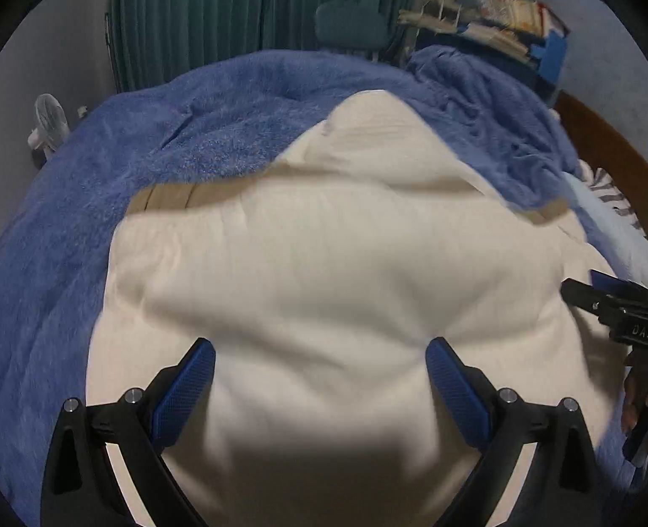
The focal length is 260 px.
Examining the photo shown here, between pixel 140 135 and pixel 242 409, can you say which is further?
pixel 140 135

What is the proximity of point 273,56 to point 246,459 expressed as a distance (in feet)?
2.191

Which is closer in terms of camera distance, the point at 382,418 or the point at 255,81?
the point at 382,418

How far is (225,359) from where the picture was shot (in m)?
0.103

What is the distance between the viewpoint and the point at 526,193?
0.377 m

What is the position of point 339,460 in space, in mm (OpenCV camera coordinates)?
(6, 78, 81)

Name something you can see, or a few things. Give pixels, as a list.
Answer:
- wooden headboard (610, 135)
- tan band (171, 198)
- large cream garment (323, 263)
- striped pillow (619, 195)
- small white fan (49, 119)
- blue fleece blanket (61, 245)

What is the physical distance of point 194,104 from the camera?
0.402 meters

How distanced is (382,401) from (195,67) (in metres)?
2.145

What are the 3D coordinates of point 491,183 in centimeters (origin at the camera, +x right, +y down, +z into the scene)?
(27.2, -13.1, 34.5)

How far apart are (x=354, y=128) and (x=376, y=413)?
171 mm

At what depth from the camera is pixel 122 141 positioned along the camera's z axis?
0.350m

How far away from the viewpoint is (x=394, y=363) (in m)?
0.100

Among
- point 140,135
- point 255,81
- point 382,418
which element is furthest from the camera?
point 255,81

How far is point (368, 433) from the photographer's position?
0.087 meters

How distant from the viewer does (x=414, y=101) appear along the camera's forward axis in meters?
0.473

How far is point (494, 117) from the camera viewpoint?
0.488 meters

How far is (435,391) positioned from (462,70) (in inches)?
30.19
